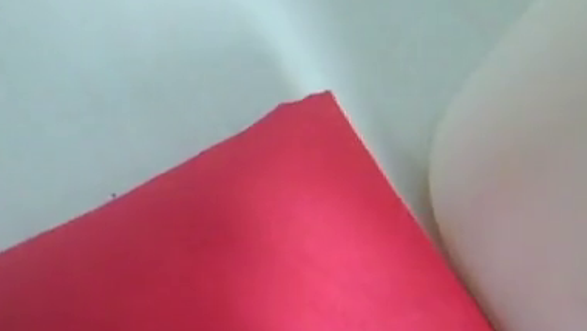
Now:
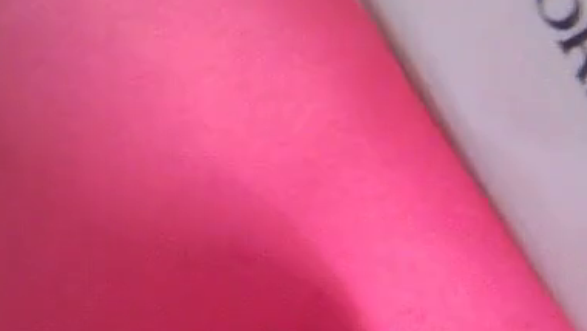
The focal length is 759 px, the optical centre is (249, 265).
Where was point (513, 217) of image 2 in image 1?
out of view
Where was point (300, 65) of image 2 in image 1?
out of view
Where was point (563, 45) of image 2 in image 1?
out of view
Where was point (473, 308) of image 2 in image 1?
out of view
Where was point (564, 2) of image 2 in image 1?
out of view
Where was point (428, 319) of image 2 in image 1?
out of view
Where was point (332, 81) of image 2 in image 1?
out of view
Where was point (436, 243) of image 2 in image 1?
out of view
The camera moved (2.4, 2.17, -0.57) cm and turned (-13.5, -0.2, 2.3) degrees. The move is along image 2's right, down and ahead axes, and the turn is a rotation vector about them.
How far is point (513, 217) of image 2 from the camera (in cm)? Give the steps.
Same point in image 1: out of view, so can't triangulate
Depth by eye: about 18.6 cm
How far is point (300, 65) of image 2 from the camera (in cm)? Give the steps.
Same point in image 1: out of view, so can't triangulate
Depth by eye: about 17.8 cm
